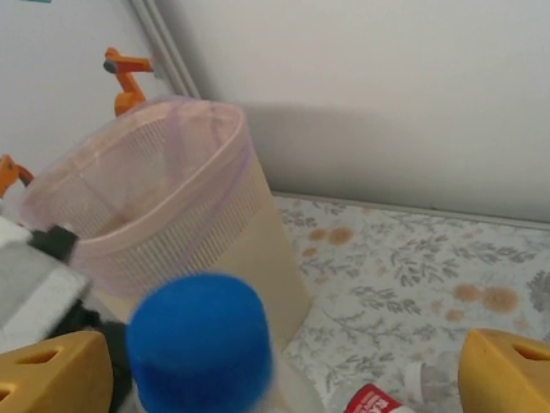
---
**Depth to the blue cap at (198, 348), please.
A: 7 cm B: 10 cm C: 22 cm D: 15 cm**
B: 10 cm

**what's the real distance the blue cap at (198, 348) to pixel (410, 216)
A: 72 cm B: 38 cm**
A: 72 cm

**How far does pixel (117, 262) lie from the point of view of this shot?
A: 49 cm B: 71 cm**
A: 49 cm

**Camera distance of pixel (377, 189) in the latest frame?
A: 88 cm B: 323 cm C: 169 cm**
A: 88 cm

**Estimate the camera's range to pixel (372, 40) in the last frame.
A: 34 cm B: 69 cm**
B: 69 cm

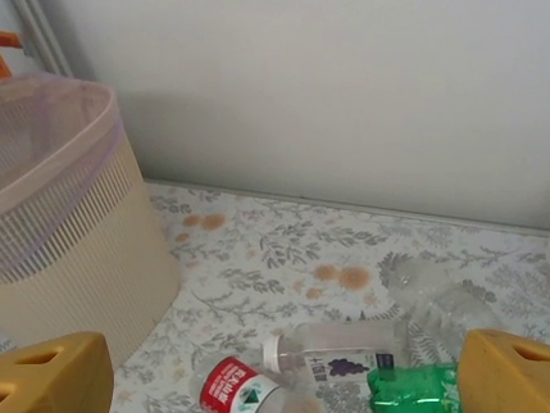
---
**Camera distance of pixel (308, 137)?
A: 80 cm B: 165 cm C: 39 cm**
A: 80 cm

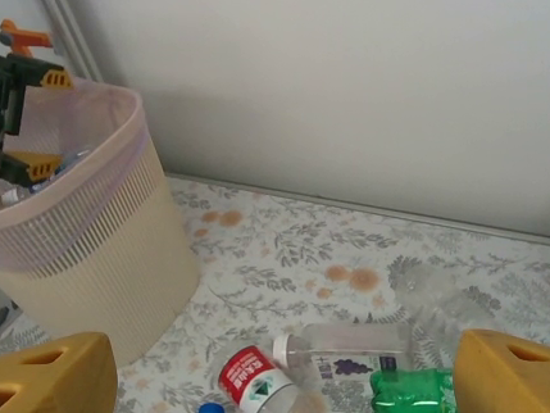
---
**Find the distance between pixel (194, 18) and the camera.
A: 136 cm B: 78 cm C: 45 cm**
B: 78 cm

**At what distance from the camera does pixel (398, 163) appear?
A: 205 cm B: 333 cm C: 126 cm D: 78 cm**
D: 78 cm

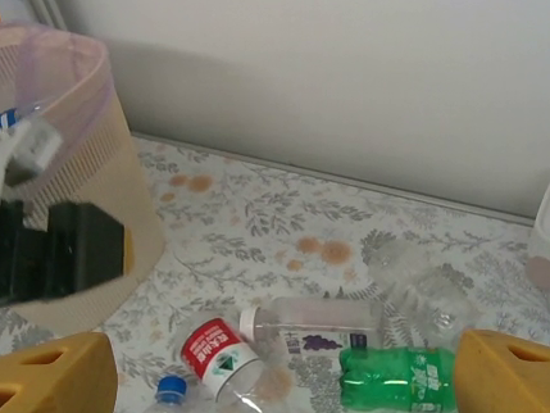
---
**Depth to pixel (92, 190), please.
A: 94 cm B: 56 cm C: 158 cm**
B: 56 cm

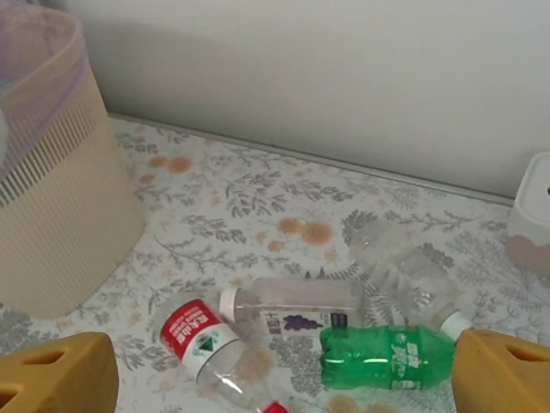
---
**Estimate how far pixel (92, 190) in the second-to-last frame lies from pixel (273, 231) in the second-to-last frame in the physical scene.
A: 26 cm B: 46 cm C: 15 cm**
A: 26 cm

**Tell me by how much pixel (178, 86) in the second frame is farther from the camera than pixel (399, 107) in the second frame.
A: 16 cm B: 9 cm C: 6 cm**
A: 16 cm

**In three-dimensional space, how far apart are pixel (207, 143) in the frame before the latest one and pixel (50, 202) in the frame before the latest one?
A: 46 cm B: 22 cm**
A: 46 cm

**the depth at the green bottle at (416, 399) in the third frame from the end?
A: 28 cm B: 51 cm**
B: 51 cm

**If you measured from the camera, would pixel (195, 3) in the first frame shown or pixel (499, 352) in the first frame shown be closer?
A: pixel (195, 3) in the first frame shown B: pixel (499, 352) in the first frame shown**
B: pixel (499, 352) in the first frame shown

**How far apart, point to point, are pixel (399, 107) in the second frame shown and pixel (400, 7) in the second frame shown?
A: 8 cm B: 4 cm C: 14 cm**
C: 14 cm

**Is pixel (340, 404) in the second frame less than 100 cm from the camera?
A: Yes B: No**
A: Yes

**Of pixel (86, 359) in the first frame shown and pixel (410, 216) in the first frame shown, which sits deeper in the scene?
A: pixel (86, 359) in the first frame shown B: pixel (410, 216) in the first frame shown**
B: pixel (410, 216) in the first frame shown

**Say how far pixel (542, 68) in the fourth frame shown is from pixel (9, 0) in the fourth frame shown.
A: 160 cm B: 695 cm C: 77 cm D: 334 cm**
C: 77 cm

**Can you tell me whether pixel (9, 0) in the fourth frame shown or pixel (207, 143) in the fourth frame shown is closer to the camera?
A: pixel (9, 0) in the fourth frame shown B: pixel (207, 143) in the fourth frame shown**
A: pixel (9, 0) in the fourth frame shown

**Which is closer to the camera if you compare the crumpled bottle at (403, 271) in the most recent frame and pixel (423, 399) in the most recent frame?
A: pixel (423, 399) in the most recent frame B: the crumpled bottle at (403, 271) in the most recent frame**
A: pixel (423, 399) in the most recent frame

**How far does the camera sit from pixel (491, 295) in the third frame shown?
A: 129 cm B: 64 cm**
B: 64 cm

